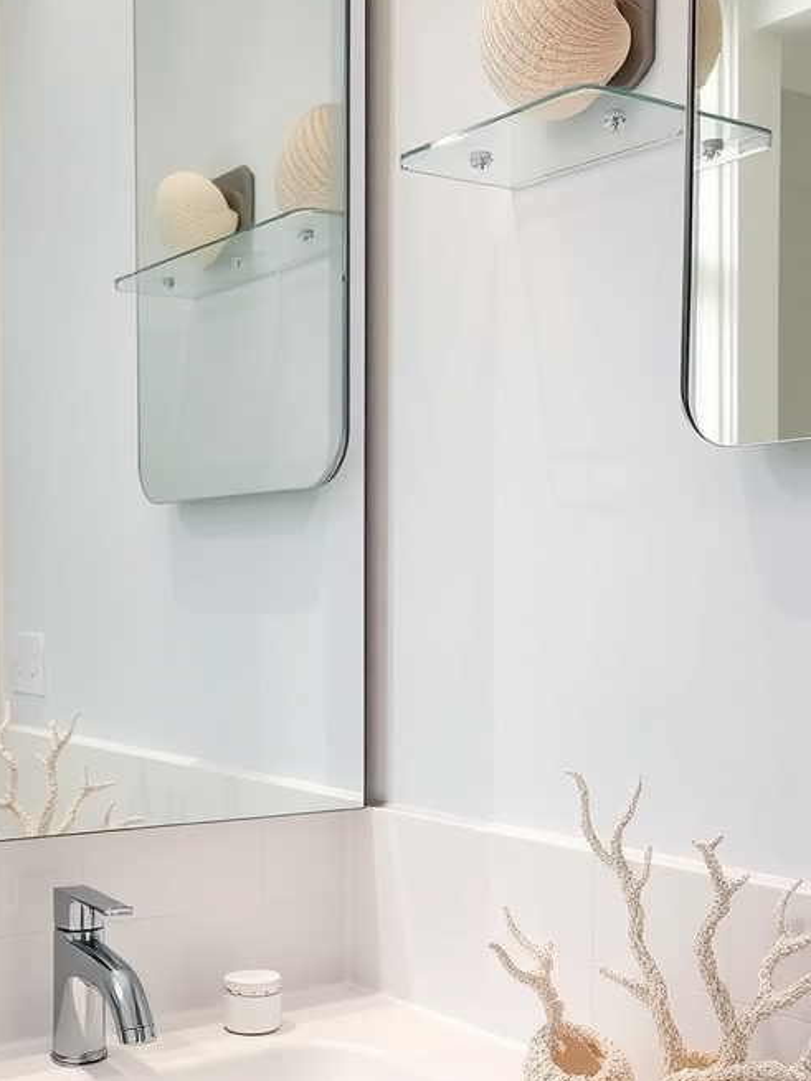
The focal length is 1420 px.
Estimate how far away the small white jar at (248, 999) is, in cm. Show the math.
Edges: (252, 969), (252, 1037)
True size ≈ 6.4 cm
Apparent size = 1037 - 969 = 68 px
Depth = focal length * true size / apparent size = 1420 * 6.4 / 68 = 133.6 cm
